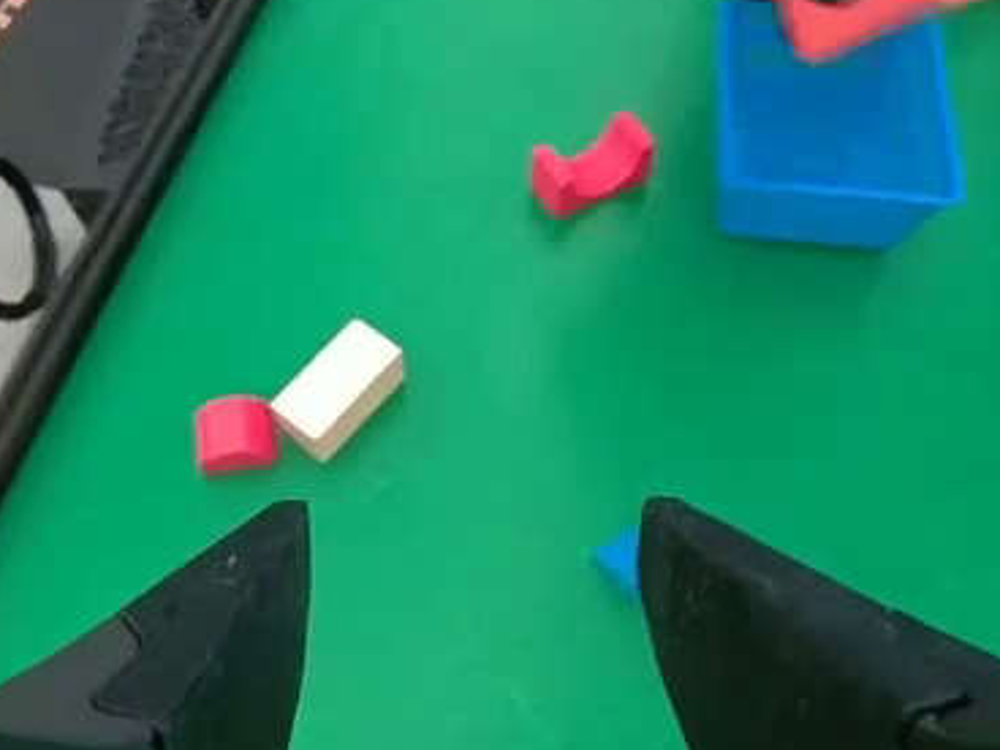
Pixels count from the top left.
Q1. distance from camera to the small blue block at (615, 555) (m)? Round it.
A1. 0.39 metres

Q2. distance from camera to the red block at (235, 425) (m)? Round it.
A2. 0.41 metres

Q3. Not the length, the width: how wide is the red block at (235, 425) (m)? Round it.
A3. 0.04 metres

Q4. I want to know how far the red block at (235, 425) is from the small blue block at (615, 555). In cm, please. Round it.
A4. 18 centimetres

